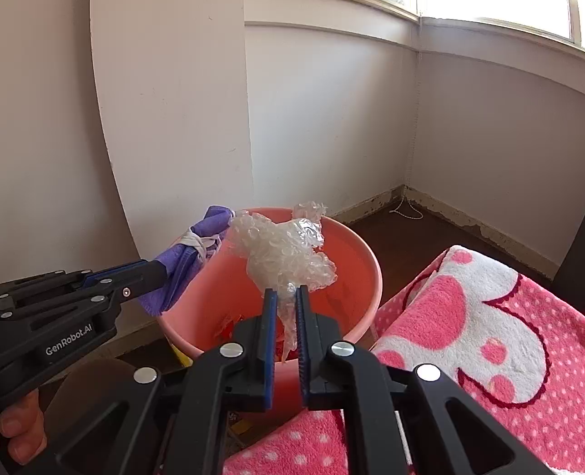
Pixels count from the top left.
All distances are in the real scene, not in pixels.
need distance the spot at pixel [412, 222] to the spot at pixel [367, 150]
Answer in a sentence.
That's roughly 432 mm.
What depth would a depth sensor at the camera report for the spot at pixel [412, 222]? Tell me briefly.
Maybe 1296 mm.
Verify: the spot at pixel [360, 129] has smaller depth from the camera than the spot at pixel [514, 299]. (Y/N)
N.
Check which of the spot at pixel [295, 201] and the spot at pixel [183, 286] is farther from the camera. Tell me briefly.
Probably the spot at pixel [295, 201].
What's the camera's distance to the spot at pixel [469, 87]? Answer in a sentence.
I'd estimate 909 mm.
